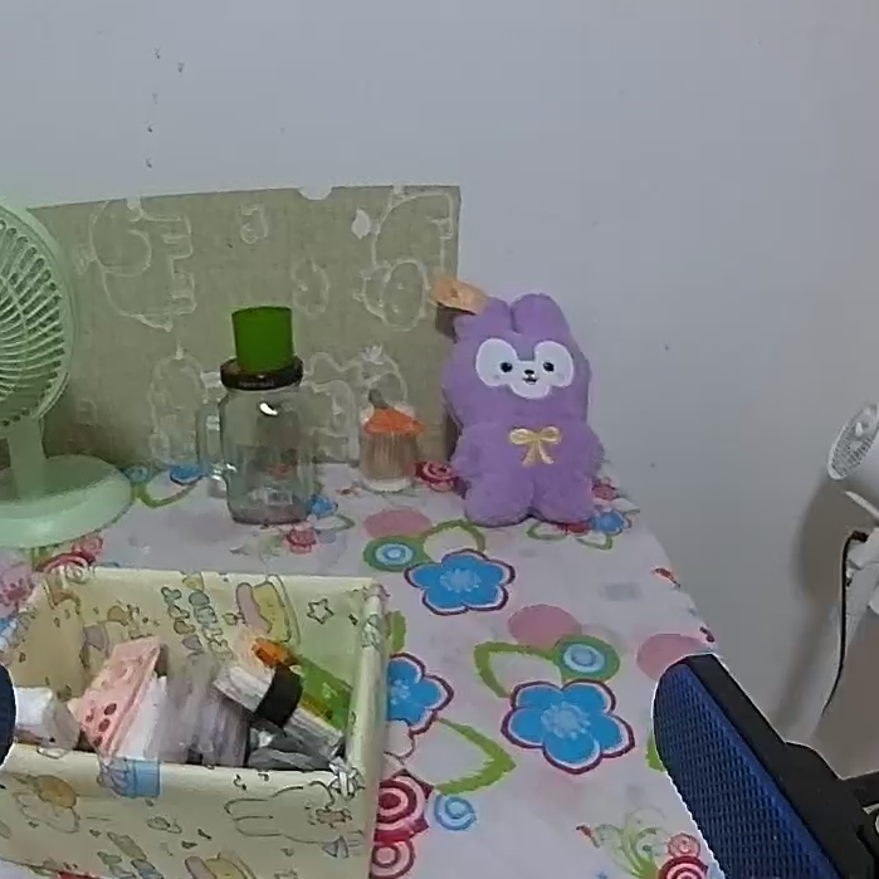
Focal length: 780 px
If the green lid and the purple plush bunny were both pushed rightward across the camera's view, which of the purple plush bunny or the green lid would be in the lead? The purple plush bunny.
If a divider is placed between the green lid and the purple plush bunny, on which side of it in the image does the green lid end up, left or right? Left.
